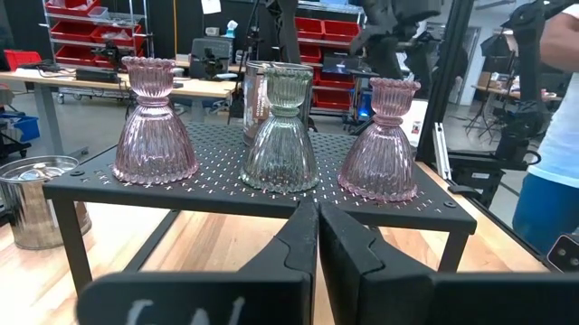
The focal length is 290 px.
Need the closer of the spot at [488, 86] and the spot at [3, 117] to the camera. Return JSON.
Answer: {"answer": "spot at [3, 117]"}
Give me the depth of the spot at [121, 175]. [millimeters] Return JSON.
Answer: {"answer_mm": 219}
What's the z-distance of the spot at [251, 161] from the camera in millimeters? Return JSON.
Answer: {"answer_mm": 236}
How far does the camera sit from the spot at [402, 39] in millimeters? Return JSON.
Answer: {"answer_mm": 504}
Length of the straight line joining the spot at [3, 117] and the spot at [441, 239] in millimeters? Return JSON.
Answer: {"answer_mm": 3562}
Measure the straight-line distance from the spot at [121, 175] to the spot at [158, 25]. [millimeters] Return JSON.
Answer: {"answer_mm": 4036}
Who's closer to the camera, the spot at [441, 239] or the spot at [158, 25]? Return JSON.
Answer: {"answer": "spot at [441, 239]"}
